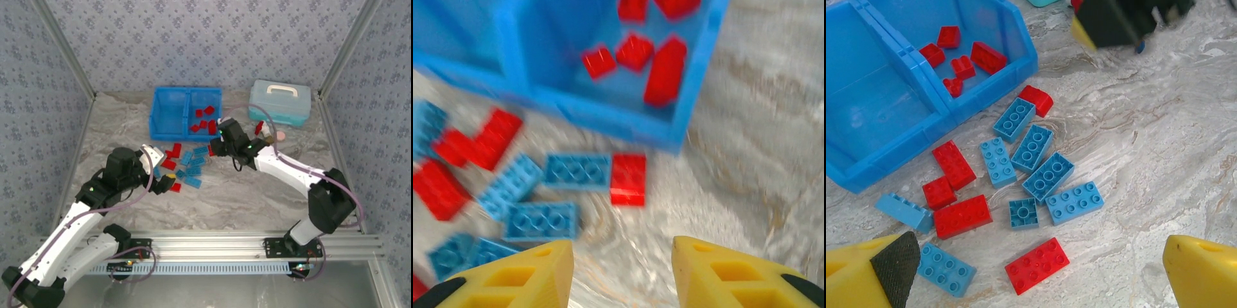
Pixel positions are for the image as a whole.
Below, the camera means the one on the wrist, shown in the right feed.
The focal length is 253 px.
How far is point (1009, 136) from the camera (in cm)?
34.2
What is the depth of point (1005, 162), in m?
0.324
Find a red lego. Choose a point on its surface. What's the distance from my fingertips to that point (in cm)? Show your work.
Where the fingertips would meet: at (1037, 249), depth ≈ 9.3 cm
Red lego: at (1037, 265), depth ≈ 26.6 cm
Ahead = object depth − fingertip depth = 26.6 − 9.3 = 17.3 cm
Right of the fingertips ≈ 0.1 cm
Down from the fingertips ≈ 8.2 cm
Straight-line distance = √(ahead² + right² + down²) = √(17.3² + 0.1² + 8.2²) = 19.1 cm
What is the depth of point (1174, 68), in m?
0.417
